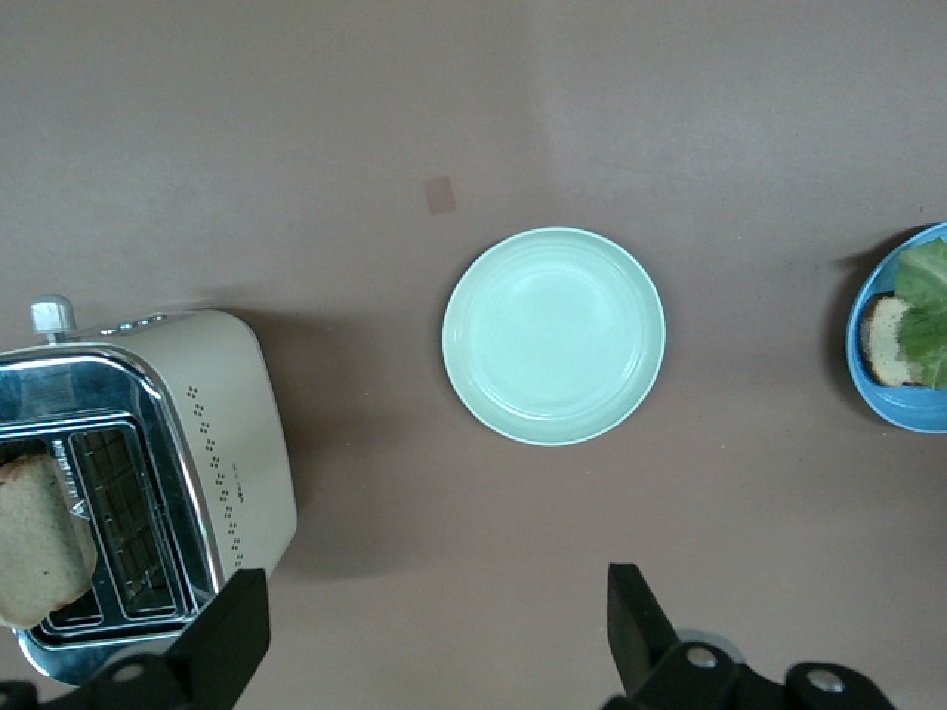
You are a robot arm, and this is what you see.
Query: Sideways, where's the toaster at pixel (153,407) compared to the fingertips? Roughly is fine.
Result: Left 0.20 metres
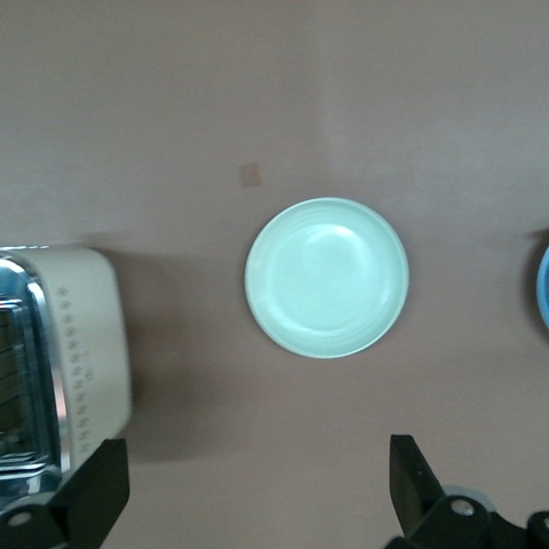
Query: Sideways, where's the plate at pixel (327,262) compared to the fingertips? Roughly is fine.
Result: Right 0.06 metres
